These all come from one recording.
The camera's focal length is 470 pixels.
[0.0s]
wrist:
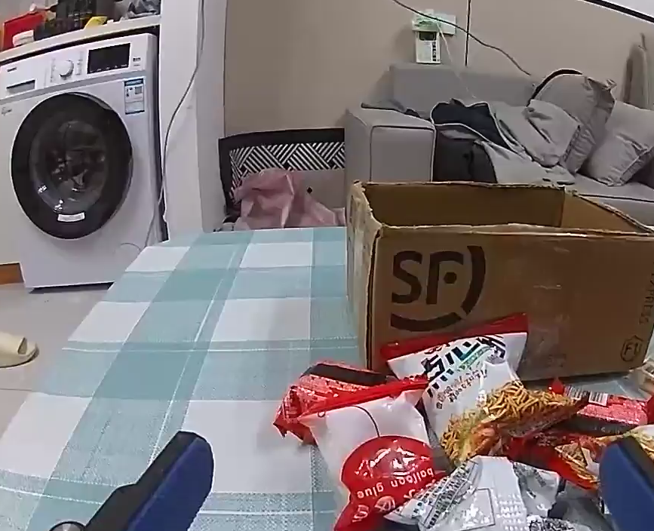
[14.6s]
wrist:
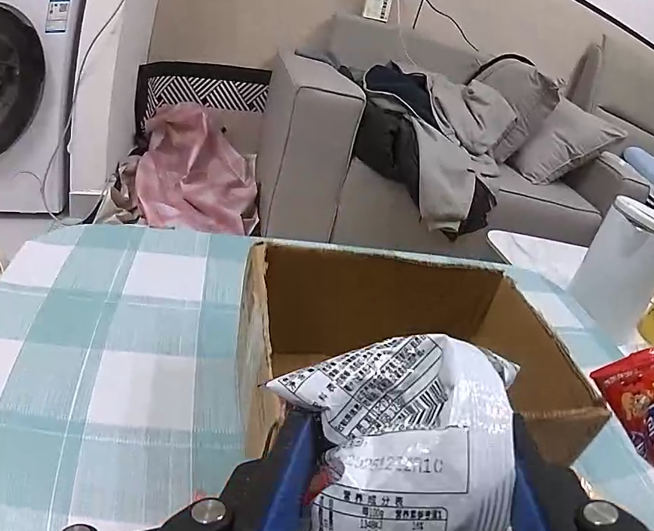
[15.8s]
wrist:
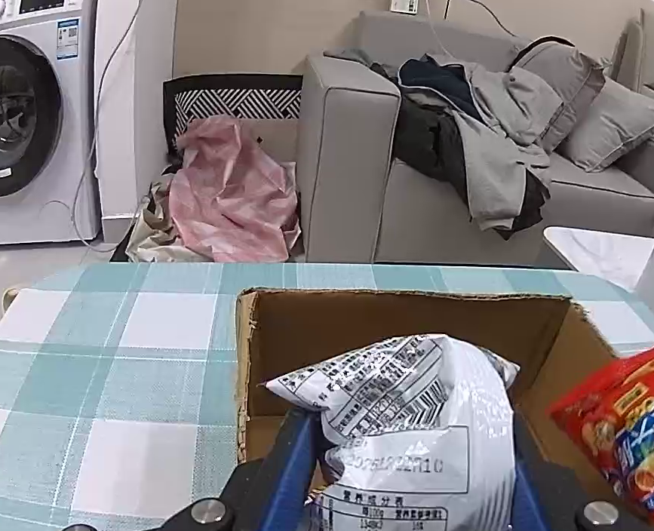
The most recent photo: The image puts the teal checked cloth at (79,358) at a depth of 0.33 metres.
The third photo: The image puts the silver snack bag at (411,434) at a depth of 0.10 metres.
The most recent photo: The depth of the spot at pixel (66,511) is 0.21 metres.
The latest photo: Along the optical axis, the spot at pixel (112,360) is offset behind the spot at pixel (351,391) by 0.22 metres.
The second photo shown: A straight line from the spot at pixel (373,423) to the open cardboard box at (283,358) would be 0.26 metres long.
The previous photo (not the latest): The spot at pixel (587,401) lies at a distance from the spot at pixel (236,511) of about 0.24 metres.
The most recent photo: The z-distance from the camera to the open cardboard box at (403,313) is 0.25 metres.
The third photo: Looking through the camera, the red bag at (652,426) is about 0.12 metres away.
